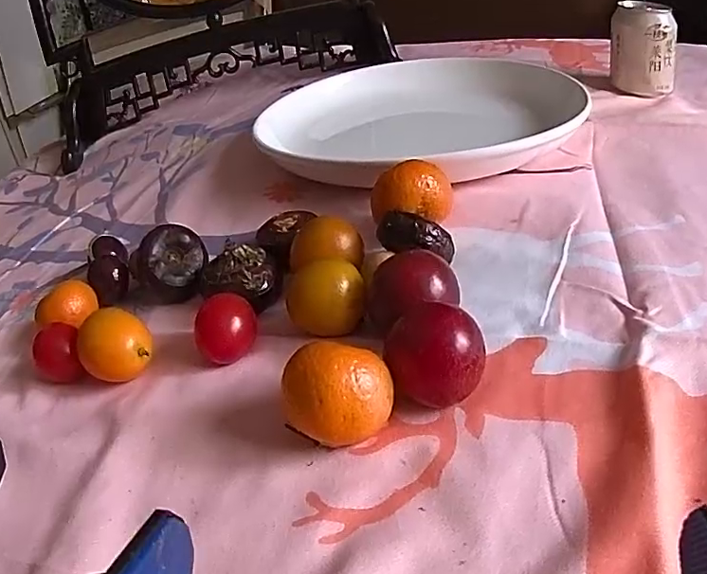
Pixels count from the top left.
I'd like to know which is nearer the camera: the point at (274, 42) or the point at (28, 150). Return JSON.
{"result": "point at (274, 42)"}

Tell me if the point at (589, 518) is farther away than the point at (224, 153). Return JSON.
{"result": false}

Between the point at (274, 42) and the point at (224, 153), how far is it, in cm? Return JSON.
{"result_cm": 23.3}

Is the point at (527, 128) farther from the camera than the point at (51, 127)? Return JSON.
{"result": false}

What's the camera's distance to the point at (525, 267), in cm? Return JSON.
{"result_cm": 28.3}

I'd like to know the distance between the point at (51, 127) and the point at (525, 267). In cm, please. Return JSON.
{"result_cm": 163.2}

